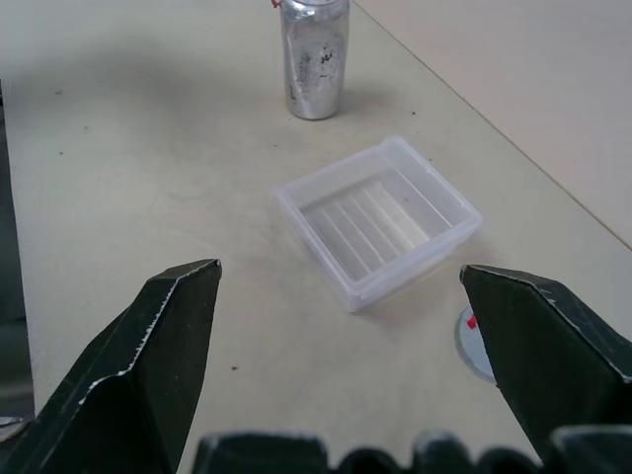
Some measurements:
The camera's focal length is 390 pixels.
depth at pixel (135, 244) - 27 cm
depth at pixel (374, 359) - 23 cm
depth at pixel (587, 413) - 6 cm
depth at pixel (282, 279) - 26 cm
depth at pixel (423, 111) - 35 cm
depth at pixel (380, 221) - 28 cm
